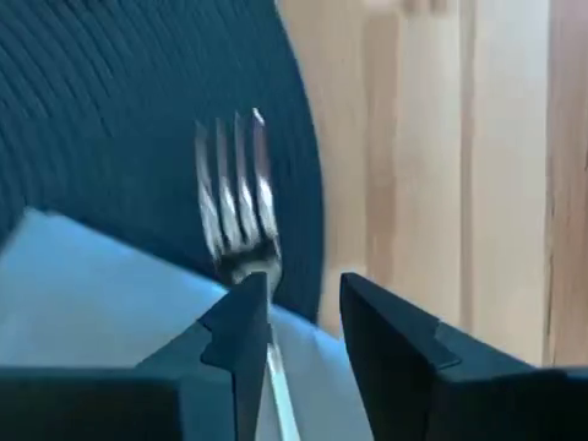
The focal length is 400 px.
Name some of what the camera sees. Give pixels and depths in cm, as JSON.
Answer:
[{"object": "fork", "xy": [237, 202], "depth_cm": 15.1}]

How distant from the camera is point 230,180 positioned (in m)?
0.15

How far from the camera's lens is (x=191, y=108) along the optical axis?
14.9 centimetres

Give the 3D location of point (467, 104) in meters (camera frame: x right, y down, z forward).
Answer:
(0.078, -0.053, 0.184)

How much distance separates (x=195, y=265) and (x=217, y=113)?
0.192ft

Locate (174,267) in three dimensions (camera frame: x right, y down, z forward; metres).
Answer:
(-0.045, 0.018, 0.145)

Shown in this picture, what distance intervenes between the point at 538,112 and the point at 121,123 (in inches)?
7.35

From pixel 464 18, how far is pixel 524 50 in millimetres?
34

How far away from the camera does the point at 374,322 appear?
8.2cm

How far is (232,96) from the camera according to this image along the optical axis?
153mm

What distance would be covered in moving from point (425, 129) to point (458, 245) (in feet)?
0.18

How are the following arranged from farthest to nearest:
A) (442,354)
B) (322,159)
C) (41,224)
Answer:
1. (322,159)
2. (41,224)
3. (442,354)

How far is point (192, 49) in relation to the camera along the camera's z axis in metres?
0.15

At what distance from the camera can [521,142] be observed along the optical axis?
19.2 cm

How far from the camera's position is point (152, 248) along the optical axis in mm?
143

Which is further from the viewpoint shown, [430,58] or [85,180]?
[430,58]

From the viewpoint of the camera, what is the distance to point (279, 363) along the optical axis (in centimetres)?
15.4

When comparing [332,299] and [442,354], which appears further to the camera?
[332,299]
